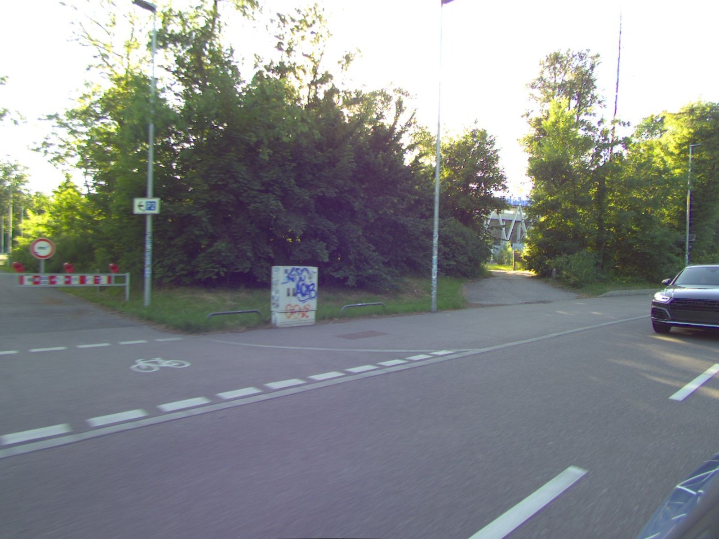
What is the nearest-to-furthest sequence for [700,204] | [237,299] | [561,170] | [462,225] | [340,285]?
[237,299] < [340,285] < [462,225] < [561,170] < [700,204]

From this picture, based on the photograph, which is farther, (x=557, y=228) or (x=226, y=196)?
(x=557, y=228)

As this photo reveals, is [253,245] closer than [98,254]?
Yes

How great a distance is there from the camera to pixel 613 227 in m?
32.7

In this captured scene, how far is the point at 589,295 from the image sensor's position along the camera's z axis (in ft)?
77.8

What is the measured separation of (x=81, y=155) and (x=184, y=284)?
11.2 m

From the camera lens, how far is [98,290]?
16964 mm

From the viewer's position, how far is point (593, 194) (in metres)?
29.6

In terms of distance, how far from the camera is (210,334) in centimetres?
933

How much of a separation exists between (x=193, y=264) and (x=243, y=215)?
2.44 meters

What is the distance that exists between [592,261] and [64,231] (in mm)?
31623

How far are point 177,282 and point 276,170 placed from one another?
5207mm

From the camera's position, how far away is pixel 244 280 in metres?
17.2

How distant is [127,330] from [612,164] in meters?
28.9

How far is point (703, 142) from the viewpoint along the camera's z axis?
1496 inches

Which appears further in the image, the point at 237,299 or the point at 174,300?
the point at 237,299

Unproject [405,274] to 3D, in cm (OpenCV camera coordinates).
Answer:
(220, 24, 2205)

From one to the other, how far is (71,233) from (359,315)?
2203 centimetres

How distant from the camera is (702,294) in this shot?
1016 centimetres

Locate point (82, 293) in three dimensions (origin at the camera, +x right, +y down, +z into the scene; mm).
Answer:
(-10269, 873, 15936)

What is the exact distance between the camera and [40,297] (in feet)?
47.3

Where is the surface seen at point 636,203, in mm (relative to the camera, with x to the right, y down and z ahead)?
(18720, -4288, 31422)

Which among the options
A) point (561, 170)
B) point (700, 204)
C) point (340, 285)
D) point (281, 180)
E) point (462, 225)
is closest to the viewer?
point (281, 180)
